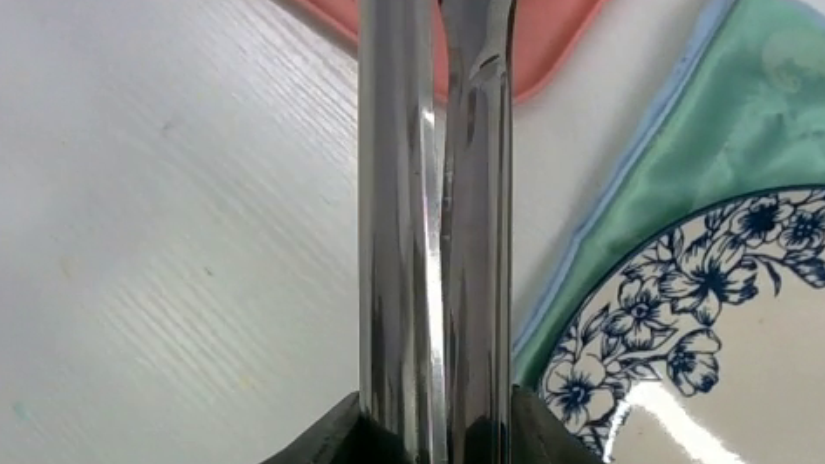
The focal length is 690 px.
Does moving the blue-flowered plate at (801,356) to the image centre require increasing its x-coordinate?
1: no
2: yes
1
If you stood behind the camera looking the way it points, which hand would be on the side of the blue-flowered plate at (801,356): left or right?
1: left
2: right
2
